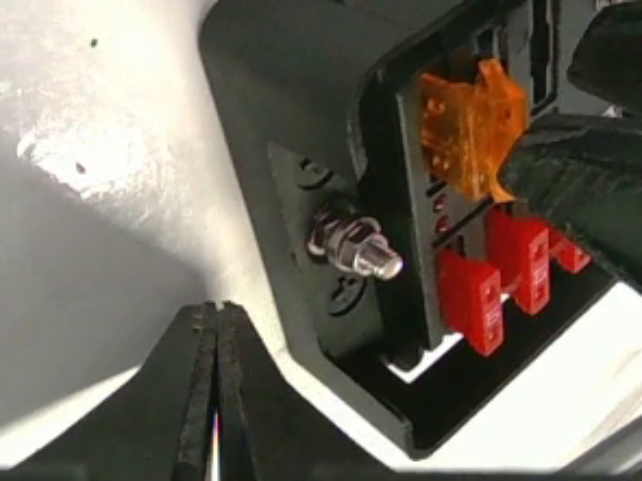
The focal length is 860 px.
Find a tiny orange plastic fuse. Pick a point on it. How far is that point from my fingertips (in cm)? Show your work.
Where the fingertips would meet: at (181, 315), depth ≈ 15.0 cm
Tiny orange plastic fuse: at (473, 120), depth ≈ 13.1 cm
Ahead = object depth - fingertip depth = 13.1 - 15.0 = -1.9 cm
Right of the fingertips ≈ 4.6 cm
Down from the fingertips ≈ -3.2 cm
Straight-line distance = √(ahead² + right² + down²) = √((-1.9)² + 4.6² + (-3.2)²) = 5.9 cm
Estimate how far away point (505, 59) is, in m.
0.140
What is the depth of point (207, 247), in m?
0.156
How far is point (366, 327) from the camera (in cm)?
16.3
